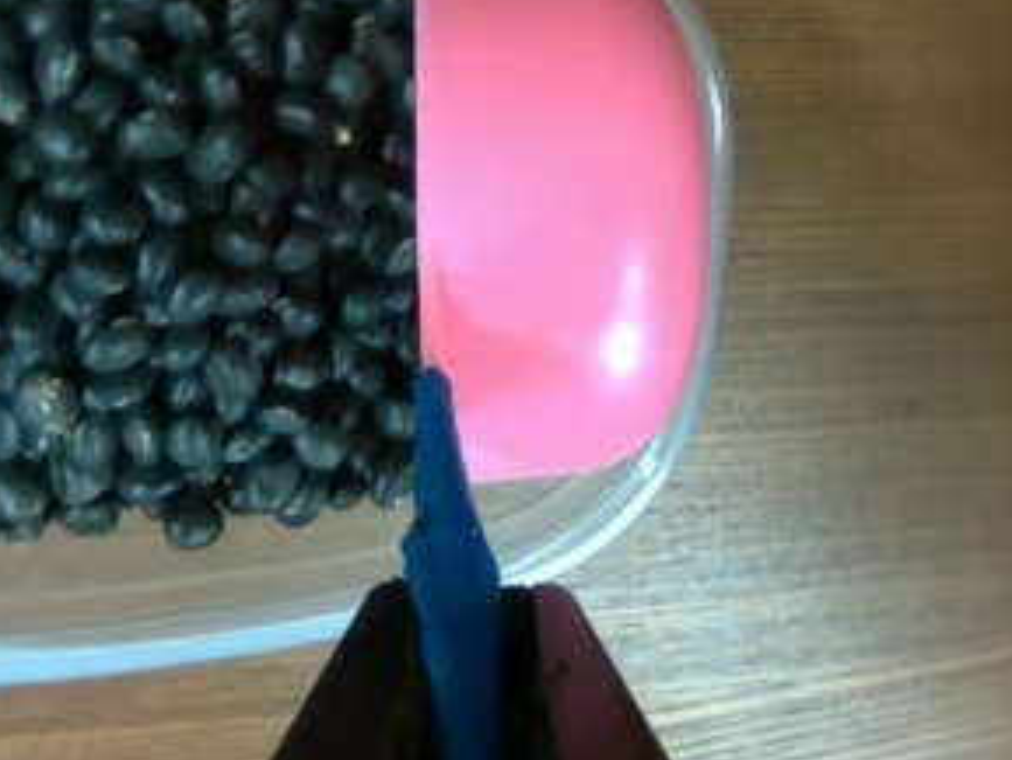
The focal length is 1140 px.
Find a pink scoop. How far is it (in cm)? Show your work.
Pixel: (562, 106)
Edge pixels: (418, 203), (709, 203)
Size in the image = 709 - 418 = 291 px
Real size ~ 3.3 cm
Distance = focal length * real size / size in the image = 1140 * 3.3 / 291 = 12.9 cm
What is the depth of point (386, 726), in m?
0.067
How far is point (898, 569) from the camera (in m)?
0.321
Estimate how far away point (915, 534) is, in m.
0.319
